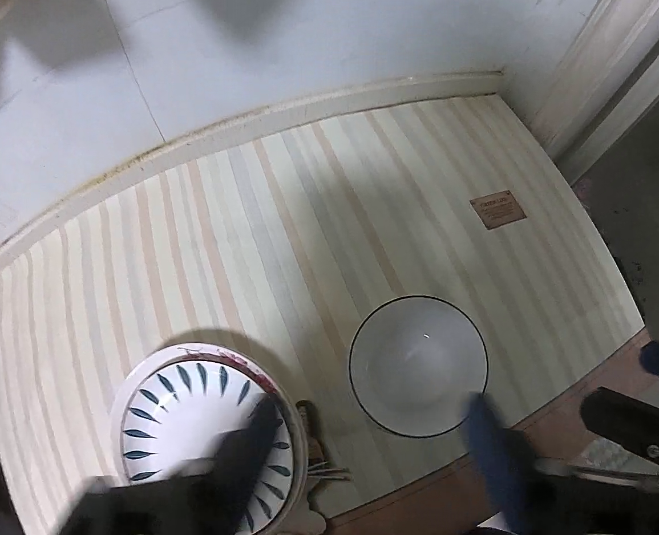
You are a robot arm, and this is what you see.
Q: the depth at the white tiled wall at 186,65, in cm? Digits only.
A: 31.7
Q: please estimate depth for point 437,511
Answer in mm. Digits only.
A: 280
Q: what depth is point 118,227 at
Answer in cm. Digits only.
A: 40.4
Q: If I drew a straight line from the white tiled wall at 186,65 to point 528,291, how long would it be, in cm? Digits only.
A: 47.7
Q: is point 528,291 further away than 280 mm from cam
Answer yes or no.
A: yes
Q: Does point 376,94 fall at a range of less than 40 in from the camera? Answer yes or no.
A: yes
